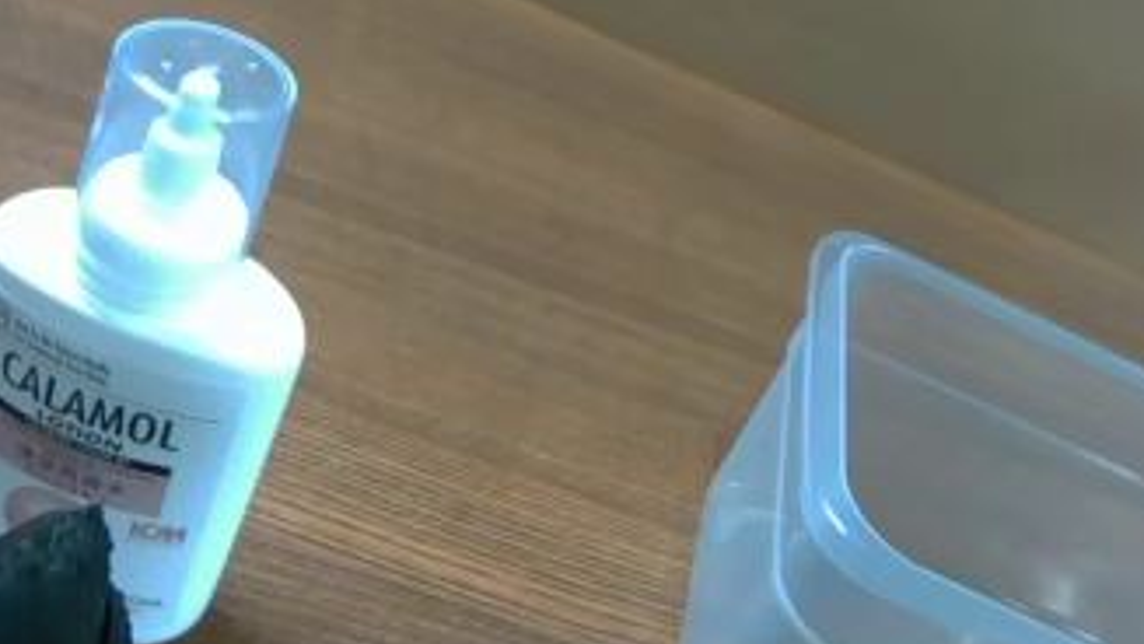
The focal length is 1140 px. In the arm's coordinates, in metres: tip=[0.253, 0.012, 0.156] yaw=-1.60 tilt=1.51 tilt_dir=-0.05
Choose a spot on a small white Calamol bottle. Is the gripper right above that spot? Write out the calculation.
Small white Calamol bottle: at (131, 334)
Going straight down, the gripper lands: below the picture
Offset right in the picture ≈ -0.064 m
Offset up in the picture ≈ 0.088 m
Picture right, in the arm's axes = (cos(yaw), sin(yaw)) = (cos(-1.60), sin(-1.60)) = (-0.029, -1.000)
Picture up, in the arm's axes = (-sin(yaw), cos(yaw)) = (1.000, -0.029)
Move = offset right × picture right + offset up × picture up = -0.064 × (-0.029, -1.000) + 0.088 × (1.000, -0.029) = (0.090, 0.061) m
Goal = tip + move = (0.253, 0.012) + (0.090, 0.061) = (0.343, 0.073) m
Length of the move = √(0.090² + 0.061²) = 0.109 m
Lined up (within 0.02 m)? 0.109 ≥ 0.02, so no
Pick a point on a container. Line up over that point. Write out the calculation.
Container: at (981, 484)
Going straight down, the gripper lands: below the picture
Offset right in the picture ≈ 0.174 m
Offset up in the picture ≈ 0.201 m
Picture right, in the arm's axes = (cos(yaw), sin(yaw)) = (cos(-1.60), sin(-1.60)) = (-0.029, -1.000)
Picture up, in the arm's axes = (-sin(yaw), cos(yaw)) = (1.000, -0.029)
Move = offset right × picture right + offset up × picture up = 0.174 × (-0.029, -1.000) + 0.201 × (1.000, -0.029) = (0.196, -0.180) m
Goal = tip + move = (0.253, 0.012) + (0.196, -0.180) = (0.449, -0.168) m
Length of the move = √(0.196² + (-0.180)²) = 0.266 m
Already lined up (within 0.02 m)? 0.266 ≥ 0.02, so no
